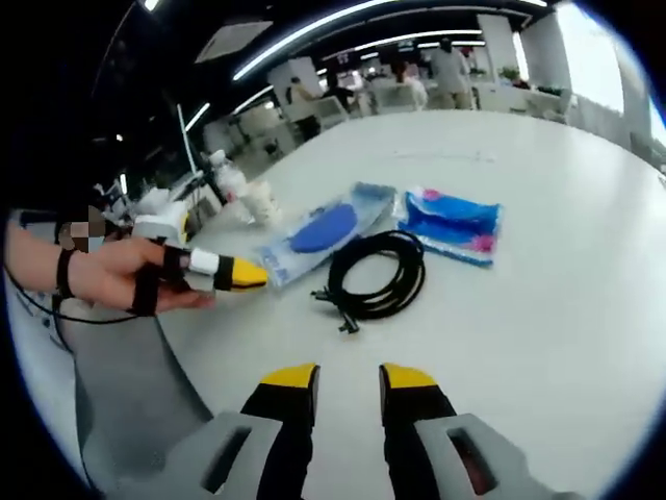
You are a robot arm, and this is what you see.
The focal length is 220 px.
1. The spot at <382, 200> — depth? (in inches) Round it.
About 12 inches.
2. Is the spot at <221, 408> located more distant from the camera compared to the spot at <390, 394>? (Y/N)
Y.
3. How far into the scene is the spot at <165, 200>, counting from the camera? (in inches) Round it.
About 8 inches.
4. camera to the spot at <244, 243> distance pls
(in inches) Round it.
About 16 inches.
